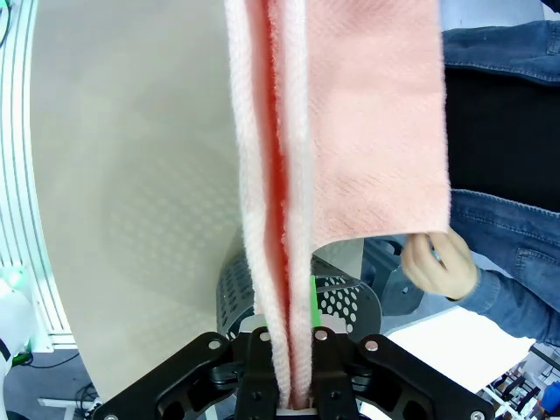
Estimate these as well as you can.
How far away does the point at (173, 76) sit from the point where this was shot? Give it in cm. approximately 43.6 cm
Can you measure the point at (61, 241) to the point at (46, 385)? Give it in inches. approximately 67.3 in
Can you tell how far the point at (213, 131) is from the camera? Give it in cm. approximately 47.9 cm
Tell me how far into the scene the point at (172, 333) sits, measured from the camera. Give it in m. approximately 0.550 m
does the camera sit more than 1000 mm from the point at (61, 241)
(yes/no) no
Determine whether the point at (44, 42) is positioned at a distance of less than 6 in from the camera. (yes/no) no
